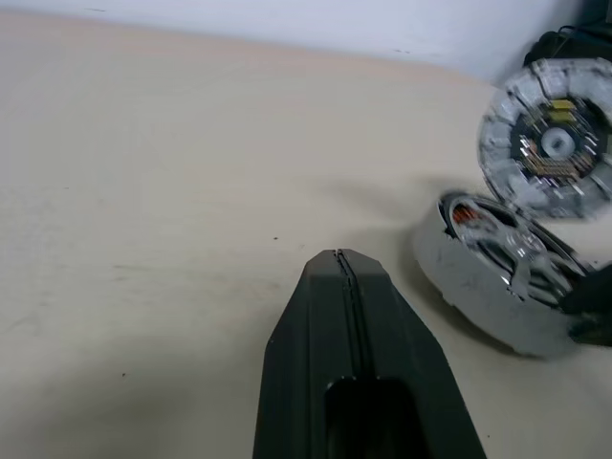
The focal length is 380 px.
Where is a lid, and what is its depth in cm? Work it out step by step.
Pixel: (545, 160)
Endpoints: (545, 59), (545, 216)
Apparent size = 216 - 59 = 157 px
Real size: about 7.5 cm
Distance = focal length * real size / apparent size = 380 * 7.5 / 157 = 18.2 cm
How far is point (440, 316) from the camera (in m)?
0.162
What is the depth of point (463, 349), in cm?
15.0
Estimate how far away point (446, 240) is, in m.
0.160
